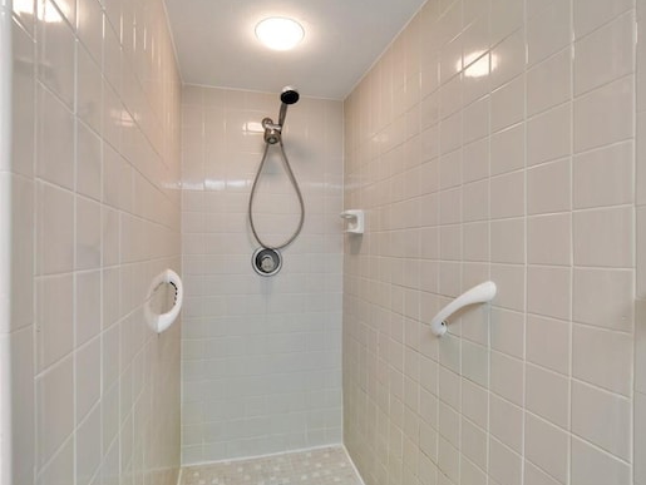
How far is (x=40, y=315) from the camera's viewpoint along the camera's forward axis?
386mm

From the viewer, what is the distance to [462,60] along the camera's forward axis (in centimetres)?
101

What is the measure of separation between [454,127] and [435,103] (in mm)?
141

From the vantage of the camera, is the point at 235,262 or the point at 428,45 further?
the point at 235,262

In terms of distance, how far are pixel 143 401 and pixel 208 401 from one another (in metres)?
0.96

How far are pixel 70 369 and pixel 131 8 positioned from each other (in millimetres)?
801

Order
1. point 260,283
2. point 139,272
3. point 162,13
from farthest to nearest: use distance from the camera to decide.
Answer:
point 260,283, point 162,13, point 139,272

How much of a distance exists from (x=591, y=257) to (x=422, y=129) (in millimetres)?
704

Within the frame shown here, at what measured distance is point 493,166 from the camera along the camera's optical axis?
0.88m

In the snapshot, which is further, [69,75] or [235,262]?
[235,262]

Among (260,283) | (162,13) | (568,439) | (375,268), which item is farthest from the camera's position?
(260,283)

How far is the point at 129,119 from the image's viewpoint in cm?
77

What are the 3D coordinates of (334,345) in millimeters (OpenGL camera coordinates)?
(62, -604, -1942)

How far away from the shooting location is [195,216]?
5.74ft

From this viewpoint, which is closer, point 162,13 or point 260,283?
point 162,13

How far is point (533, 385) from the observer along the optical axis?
765 mm

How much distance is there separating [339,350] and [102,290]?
155cm

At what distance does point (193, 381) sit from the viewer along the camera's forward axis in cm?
174

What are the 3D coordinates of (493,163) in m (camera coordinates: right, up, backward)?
(0.44, 0.20, -0.88)

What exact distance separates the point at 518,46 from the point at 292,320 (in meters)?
1.53

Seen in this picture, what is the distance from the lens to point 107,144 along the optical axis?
0.62 m

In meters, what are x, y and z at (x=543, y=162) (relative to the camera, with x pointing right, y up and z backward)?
(0.48, 0.17, -0.75)

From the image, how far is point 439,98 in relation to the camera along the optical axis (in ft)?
3.61
